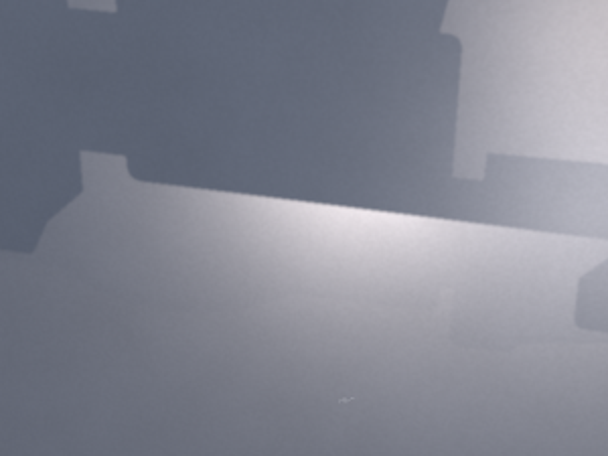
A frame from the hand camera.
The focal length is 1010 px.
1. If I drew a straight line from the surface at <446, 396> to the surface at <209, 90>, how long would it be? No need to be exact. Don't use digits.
Seven centimetres
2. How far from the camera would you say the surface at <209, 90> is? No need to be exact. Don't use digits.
Sixteen centimetres
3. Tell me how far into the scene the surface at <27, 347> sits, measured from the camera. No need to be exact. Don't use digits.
Nineteen centimetres
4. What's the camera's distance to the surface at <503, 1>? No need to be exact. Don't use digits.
Fifteen centimetres
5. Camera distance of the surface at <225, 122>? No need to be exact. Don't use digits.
Sixteen centimetres
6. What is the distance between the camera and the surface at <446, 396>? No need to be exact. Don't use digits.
Eighteen centimetres
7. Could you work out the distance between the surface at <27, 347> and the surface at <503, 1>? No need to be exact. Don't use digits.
Eleven centimetres
